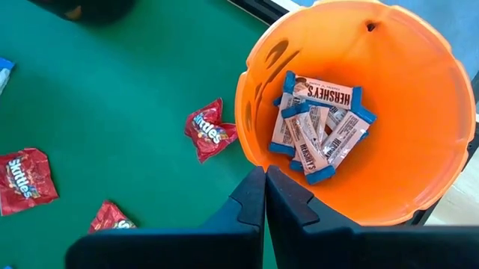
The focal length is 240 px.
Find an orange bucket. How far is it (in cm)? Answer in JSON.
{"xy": [355, 43], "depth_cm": 23.5}
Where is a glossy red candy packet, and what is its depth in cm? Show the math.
Position in the image: (27, 187)
Edge pixels: (14, 153), (30, 207)
Size in the image = √((30 - 14)² + (207 - 153)²) = 56 px
Actual size ≈ 7.7 cm
Distance = focal length · actual size / size in the image = 240 · 7.7 / 56 = 33.0 cm
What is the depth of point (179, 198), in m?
0.322
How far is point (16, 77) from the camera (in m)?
0.345
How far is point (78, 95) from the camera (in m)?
0.338
